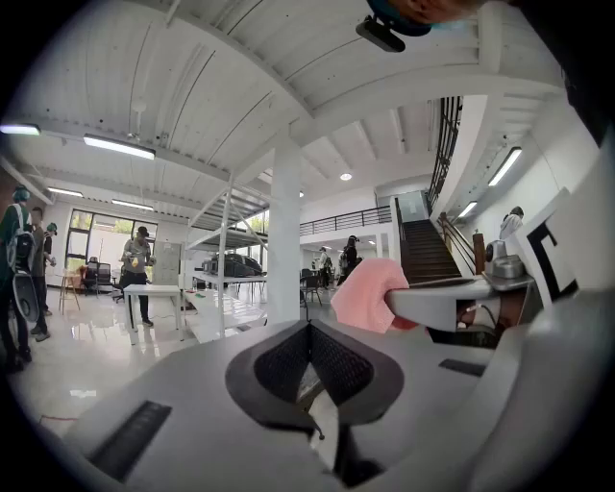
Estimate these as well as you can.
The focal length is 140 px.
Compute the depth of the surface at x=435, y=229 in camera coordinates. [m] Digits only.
3.50
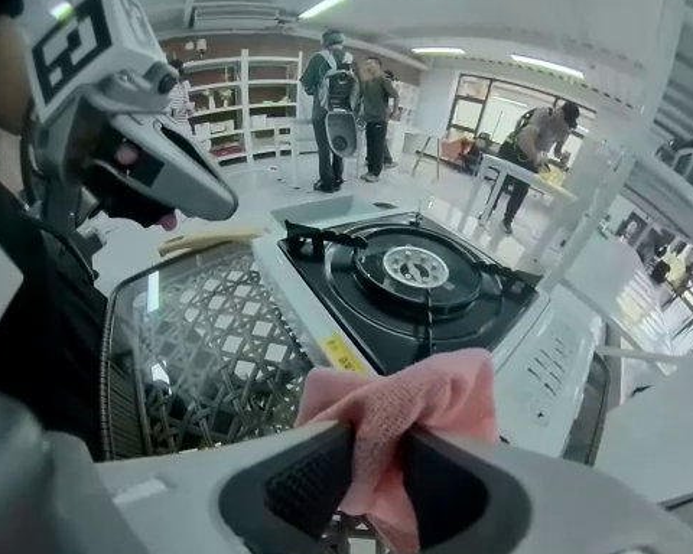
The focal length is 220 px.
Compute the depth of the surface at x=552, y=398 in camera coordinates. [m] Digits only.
0.10
